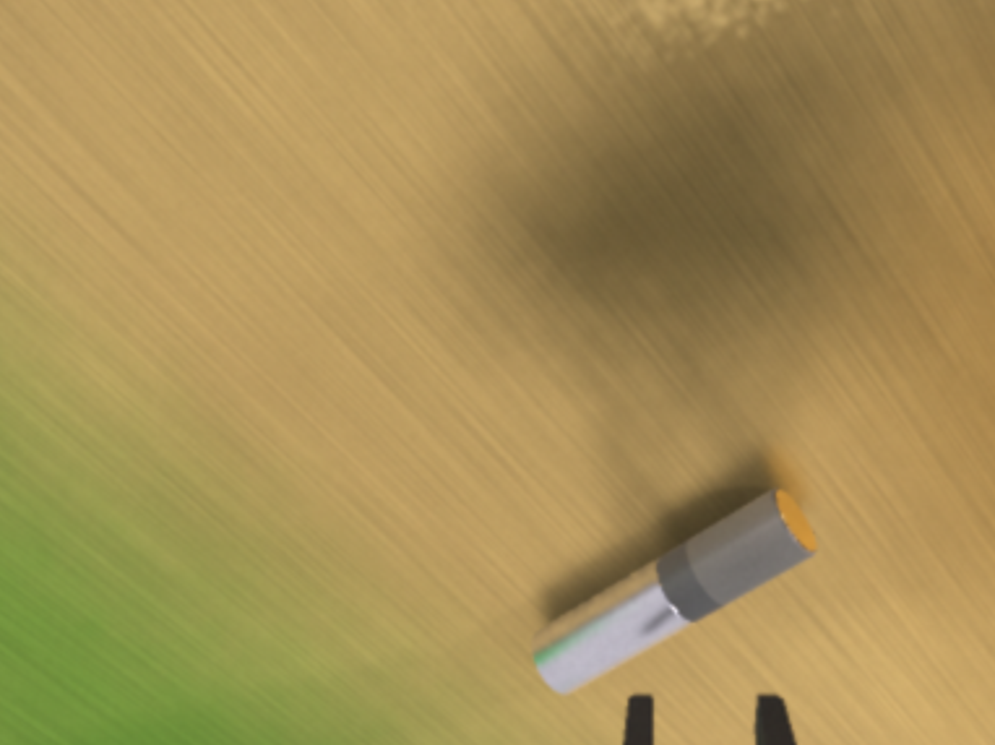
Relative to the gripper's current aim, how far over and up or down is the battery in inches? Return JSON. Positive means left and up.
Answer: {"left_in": 0.2, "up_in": 0.5}
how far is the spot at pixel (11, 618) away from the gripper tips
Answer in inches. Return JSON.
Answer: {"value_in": 4.2}
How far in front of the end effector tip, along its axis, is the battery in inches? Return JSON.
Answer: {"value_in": 0.4}
